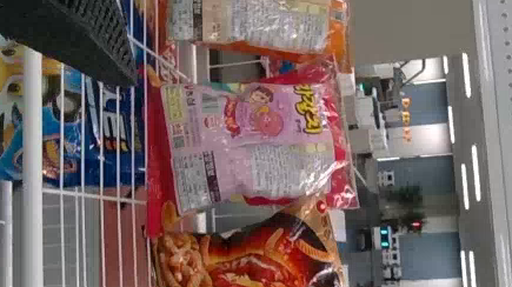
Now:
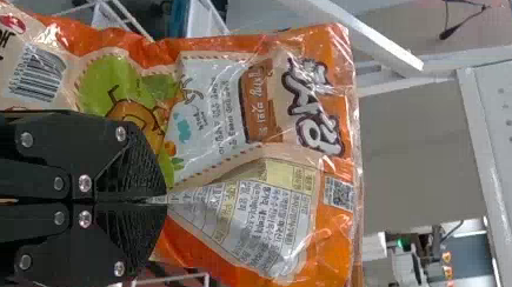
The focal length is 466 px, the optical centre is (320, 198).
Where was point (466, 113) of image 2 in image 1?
out of view
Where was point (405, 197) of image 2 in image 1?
[380, 31]
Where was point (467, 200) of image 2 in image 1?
[437, 37]
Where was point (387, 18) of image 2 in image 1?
out of view
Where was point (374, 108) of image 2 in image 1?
out of view
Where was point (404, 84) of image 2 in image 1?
out of view
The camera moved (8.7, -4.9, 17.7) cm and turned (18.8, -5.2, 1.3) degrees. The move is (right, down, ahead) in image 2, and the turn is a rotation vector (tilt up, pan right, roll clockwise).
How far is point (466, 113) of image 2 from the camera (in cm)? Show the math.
In image 1: out of view, so can't triangulate
Depth ≈ 40.3 cm
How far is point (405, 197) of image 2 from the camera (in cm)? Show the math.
In image 1: (380, 31)
Lens distortion: small
Without the rotation = (380, 31) rotated by (-18.8, 5.2, -1.3) degrees = (417, 188)
Shift in x = 417 - 405 = 12 px
Pixels from centre = 417 - 320 = 97 px
Depth = (focal length * move right - pixels from centre * move ahead) / shift = (466 * 8.7 - 97 * 17.7) / 12 = (4054.2 - 1716.9) / 12 = 2337.3 / 12 = 194.8 cm
